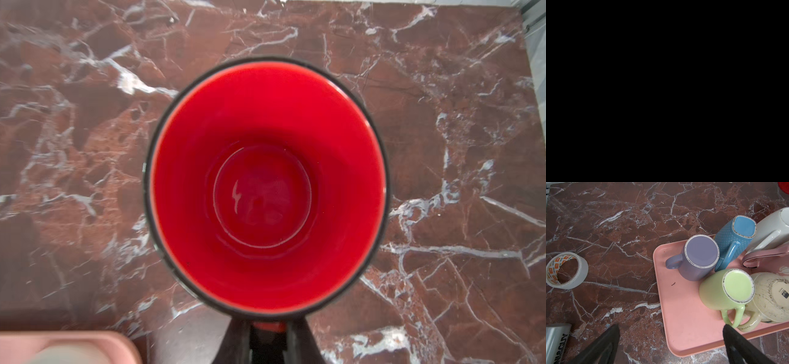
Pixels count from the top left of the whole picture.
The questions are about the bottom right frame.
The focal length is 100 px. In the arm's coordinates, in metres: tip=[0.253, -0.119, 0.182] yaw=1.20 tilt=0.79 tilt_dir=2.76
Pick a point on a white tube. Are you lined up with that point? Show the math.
White tube: pixel (550, 340)
Spot straight below the gripper: (670, 318)
Offset right in the image: about -0.245 m
Offset up in the image: about -0.036 m
Image right, in the arm's axes = (cos(yaw), sin(yaw)) = (cos(1.20), sin(1.20)) = (0.362, 0.932)
Image up, in the arm's axes = (-sin(yaw), cos(yaw)) = (-0.932, 0.362)
Move = offset right * image right + offset up * image up = -0.245 * (0.362, 0.932) + (-0.036) * (-0.932, 0.362) = (-0.055, -0.241) m
Goal = tip + move = (0.253, -0.119) + (-0.055, -0.241) = (0.198, -0.360) m
Length of the move = sqrt((-0.055)^2 + (-0.241)^2) = 0.247 m
Lined up (within 0.02 m)? 0.247 >= 0.02, so no
